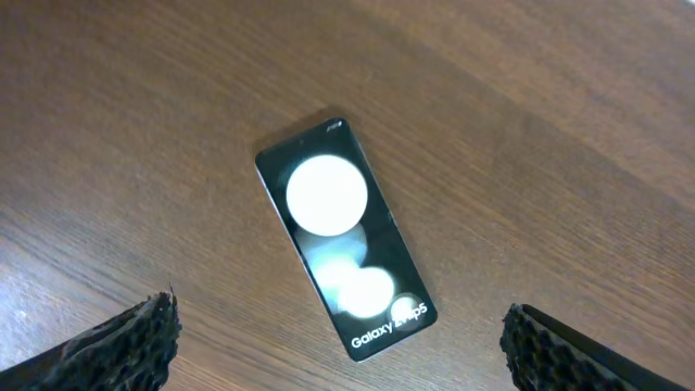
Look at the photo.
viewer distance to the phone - 10 inches
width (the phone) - 3 inches
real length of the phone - 7 inches
